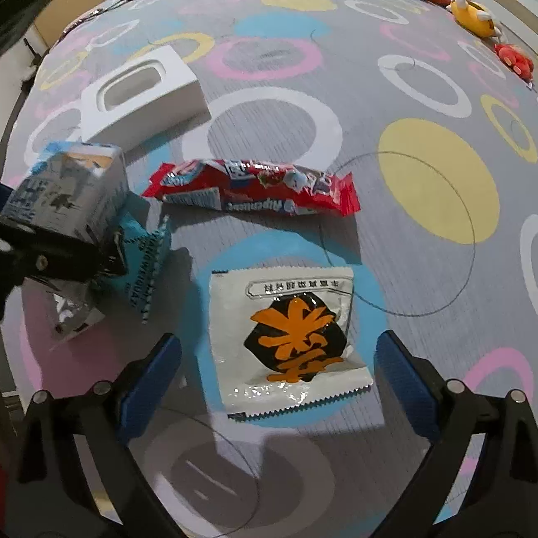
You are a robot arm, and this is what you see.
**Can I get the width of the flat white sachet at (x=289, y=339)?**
2.6 in

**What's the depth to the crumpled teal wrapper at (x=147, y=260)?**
4.3 in

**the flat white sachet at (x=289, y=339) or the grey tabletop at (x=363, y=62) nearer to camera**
the flat white sachet

